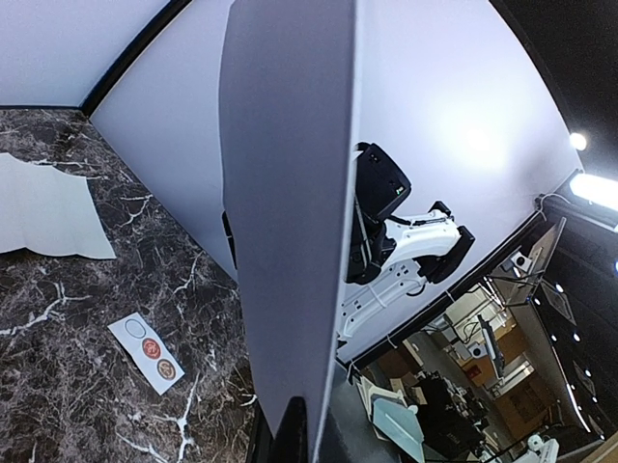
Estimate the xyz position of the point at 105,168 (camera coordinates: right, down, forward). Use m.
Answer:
(-0.406, -0.134, 0.600)

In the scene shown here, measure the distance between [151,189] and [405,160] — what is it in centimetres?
62.5

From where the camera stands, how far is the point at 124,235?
1.724ft

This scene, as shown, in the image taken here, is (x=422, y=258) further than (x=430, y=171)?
No

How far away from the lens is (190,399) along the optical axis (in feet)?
1.316

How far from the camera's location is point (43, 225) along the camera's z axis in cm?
37.2

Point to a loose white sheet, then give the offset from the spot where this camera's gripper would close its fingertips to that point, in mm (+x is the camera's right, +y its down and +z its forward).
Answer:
(43, 207), offset (-385, -91, 297)

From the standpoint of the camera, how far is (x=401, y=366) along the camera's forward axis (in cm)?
348.2

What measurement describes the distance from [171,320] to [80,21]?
1.927 feet

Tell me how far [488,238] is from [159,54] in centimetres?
95.5

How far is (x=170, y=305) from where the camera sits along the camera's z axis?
0.510 m

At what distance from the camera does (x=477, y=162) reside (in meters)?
0.720

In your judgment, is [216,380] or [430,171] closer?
[216,380]

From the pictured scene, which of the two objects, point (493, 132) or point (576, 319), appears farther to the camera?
point (576, 319)

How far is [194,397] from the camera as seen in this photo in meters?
0.411

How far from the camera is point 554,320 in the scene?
458.7 cm

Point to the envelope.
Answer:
(290, 193)

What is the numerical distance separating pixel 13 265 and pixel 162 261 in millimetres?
295

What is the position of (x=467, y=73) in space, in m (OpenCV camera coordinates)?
(0.399, -0.380, 0.660)
